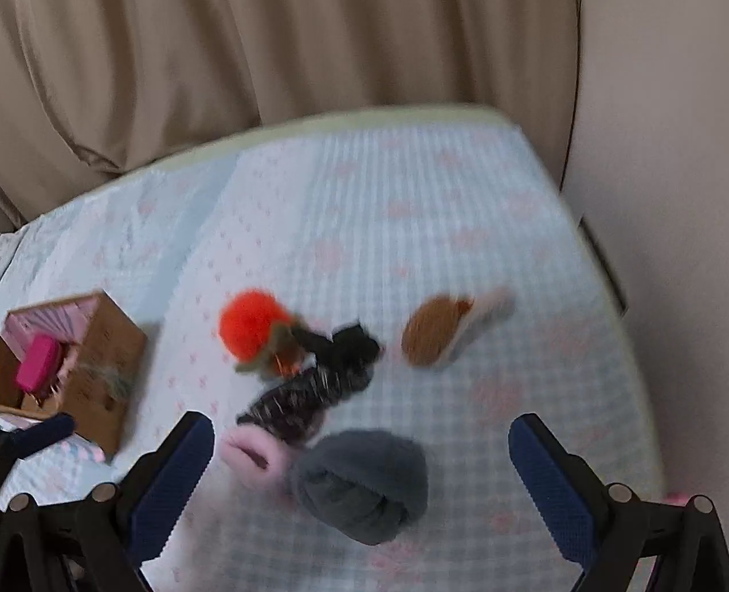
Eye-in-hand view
Distance of pixel (410,89) from the lens? Answer: 72.0 centimetres
How far does pixel (221,405) lie from the point of view of this shot? Answer: 31.9 centimetres
Which is nearer to the camera, would you say: pixel (179,581) or pixel (579,79)? Answer: pixel (179,581)
Order pixel (591,111) and pixel (267,97) by distance to the camera: which is closest? Answer: pixel (591,111)
Checking: how far is pixel (509,181) from pixel (410,89)? Answer: 42.7 centimetres
How far is pixel (509,181) from where the picture was taken? Answer: 45.3 centimetres
Estimate the true distance between pixel (591,111) and pixel (179,581). Answer: 92.5 centimetres
Pixel (579,79) is how far from pixel (221,405)? Answer: 83.7 centimetres
